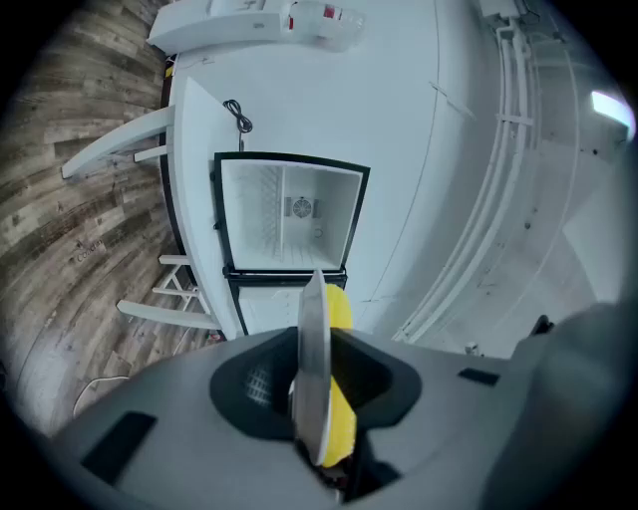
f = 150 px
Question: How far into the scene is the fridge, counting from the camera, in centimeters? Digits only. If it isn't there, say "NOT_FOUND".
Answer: 66.4

